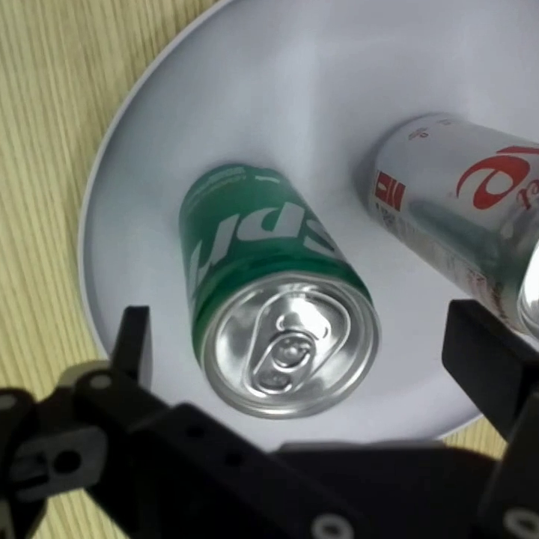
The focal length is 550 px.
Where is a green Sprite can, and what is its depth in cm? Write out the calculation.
Pixel: (285, 330)
Endpoints: (193, 344), (334, 243)
Apparent size = √((334 - 193)² + (344 - 243)²) = 173 px
True size ≈ 5.3 cm
Distance = focal length · true size / apparent size = 550 · 5.3 / 173 = 16.8 cm
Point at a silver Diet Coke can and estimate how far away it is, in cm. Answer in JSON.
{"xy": [538, 223], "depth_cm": 15.5}
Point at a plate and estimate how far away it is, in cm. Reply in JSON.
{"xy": [285, 81], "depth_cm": 22.9}
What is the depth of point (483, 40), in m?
0.23
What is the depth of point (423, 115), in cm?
24.3
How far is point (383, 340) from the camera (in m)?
0.30
